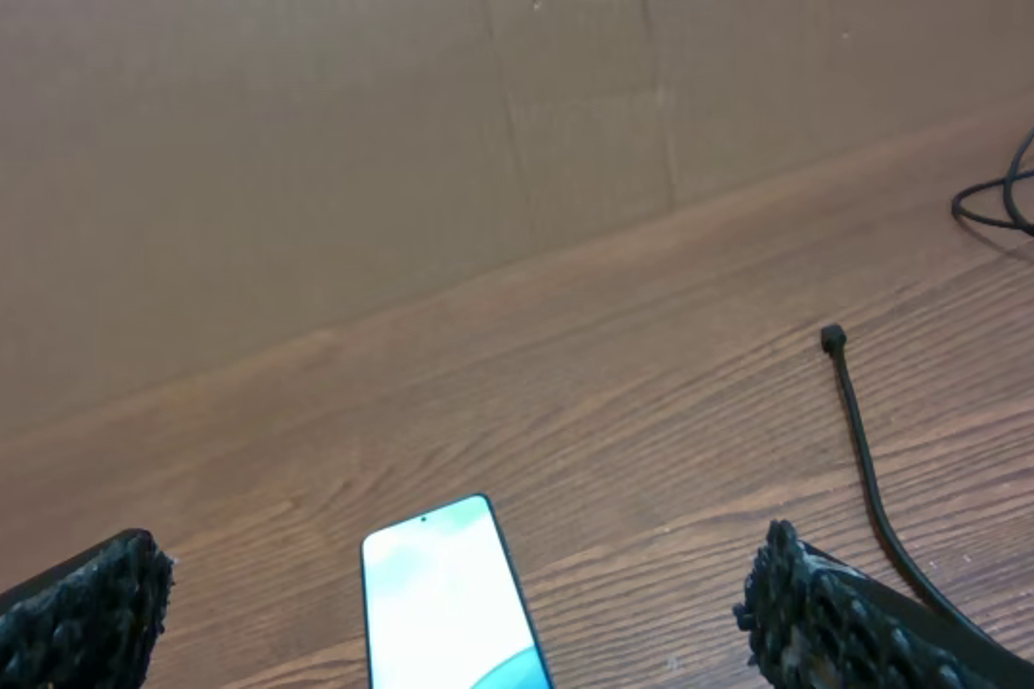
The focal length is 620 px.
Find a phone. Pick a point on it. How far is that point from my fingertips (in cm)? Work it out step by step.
Where the fingertips would meet: at (461, 565), depth ≈ 9.5 cm
Phone: at (450, 624), depth ≈ 28.1 cm
Ahead = object depth - fingertip depth = 28.1 - 9.5 = 18.6 cm
Right of the fingertips ≈ -0.6 cm
Down from the fingertips ≈ 9.3 cm
Straight-line distance = √(ahead² + right² + down²) = √(18.6² + (-0.6)² + 9.3²) = 20.8 cm
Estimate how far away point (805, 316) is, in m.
0.419
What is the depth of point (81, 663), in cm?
7.8
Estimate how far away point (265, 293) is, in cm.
60.7
